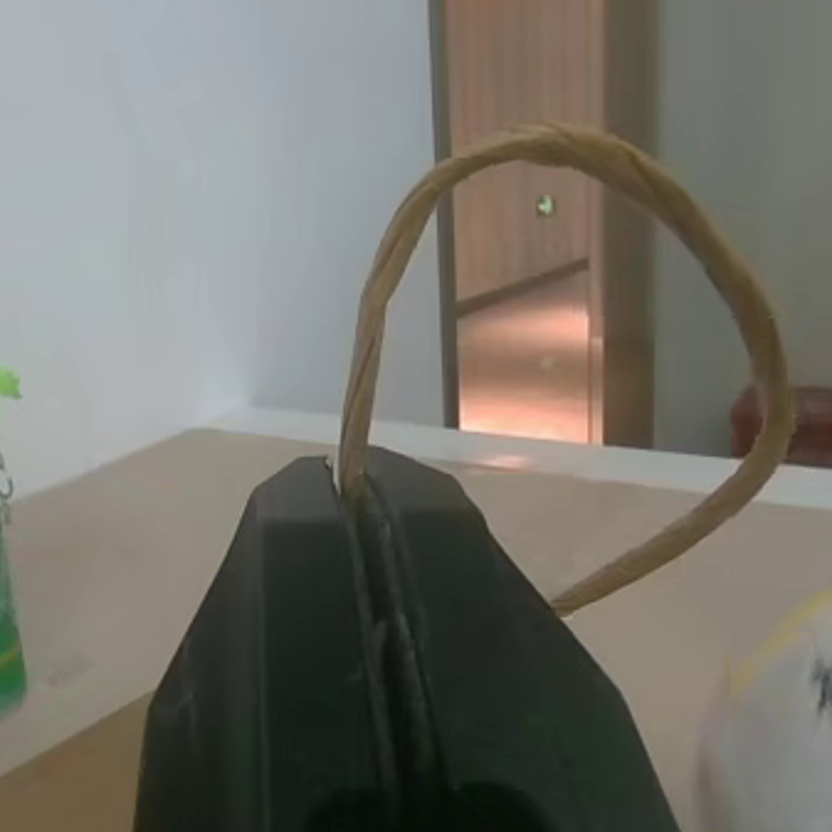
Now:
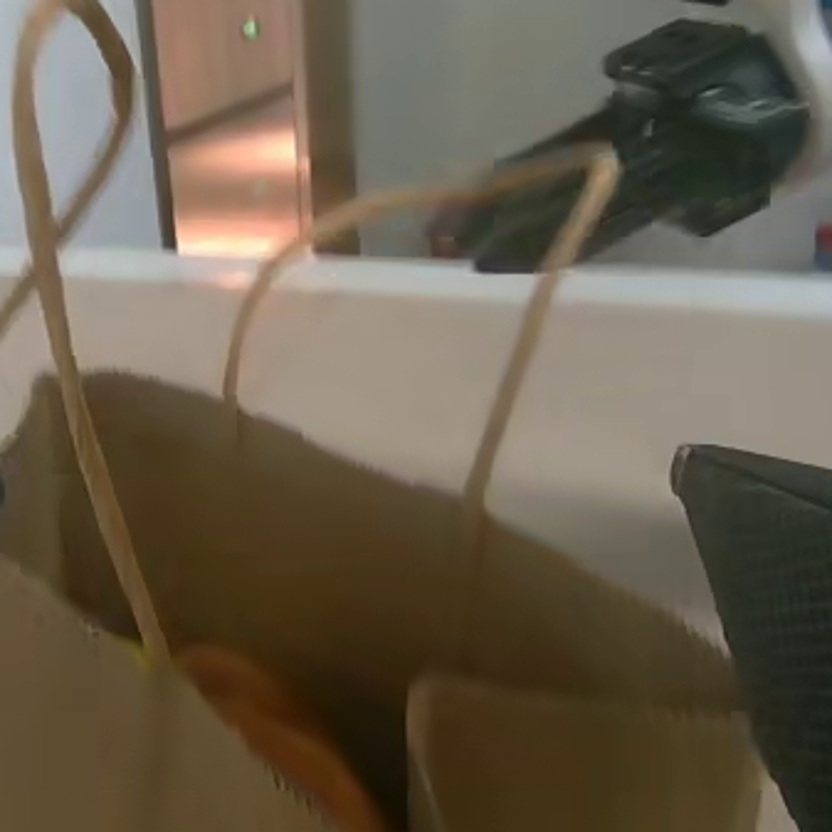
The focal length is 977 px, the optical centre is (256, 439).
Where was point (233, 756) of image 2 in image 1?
out of view
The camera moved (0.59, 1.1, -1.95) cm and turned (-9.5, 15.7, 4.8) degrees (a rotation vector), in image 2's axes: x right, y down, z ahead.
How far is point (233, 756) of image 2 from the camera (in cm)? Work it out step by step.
Same point in image 1: out of view, so can't triangulate
Depth by eye ≈ 13.3 cm
